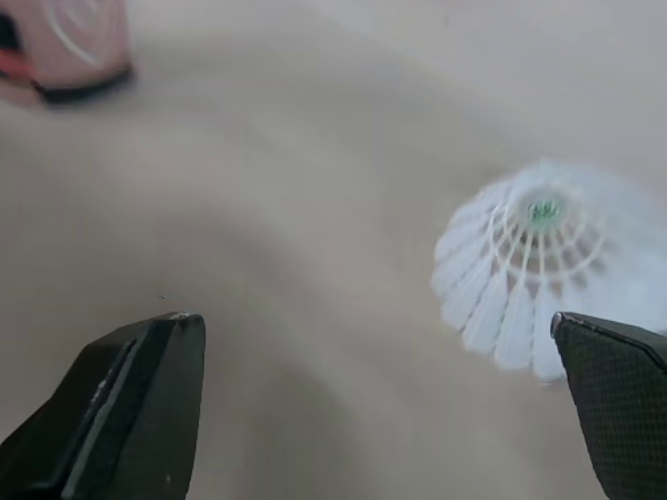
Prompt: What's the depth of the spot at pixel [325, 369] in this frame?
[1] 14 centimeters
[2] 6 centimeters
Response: [1] 14 centimeters

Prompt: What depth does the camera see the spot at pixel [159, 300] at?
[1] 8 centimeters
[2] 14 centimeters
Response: [2] 14 centimeters

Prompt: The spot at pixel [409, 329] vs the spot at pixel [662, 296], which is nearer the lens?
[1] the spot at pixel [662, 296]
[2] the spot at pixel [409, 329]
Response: [2] the spot at pixel [409, 329]

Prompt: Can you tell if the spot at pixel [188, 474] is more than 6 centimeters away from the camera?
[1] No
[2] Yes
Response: [2] Yes

